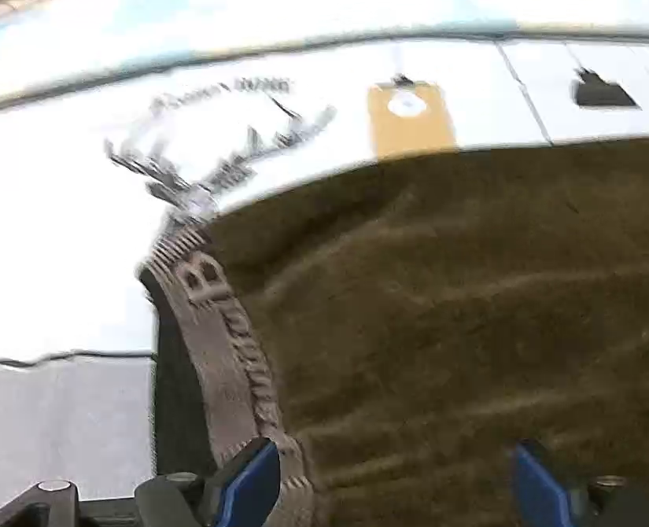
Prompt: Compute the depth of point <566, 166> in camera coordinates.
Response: Point <566, 166> lies at roughly 14.3 inches from the camera.

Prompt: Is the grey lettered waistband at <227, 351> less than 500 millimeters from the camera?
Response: Yes.

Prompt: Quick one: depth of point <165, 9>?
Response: Point <165, 9> lies at roughly 24.6 inches from the camera.

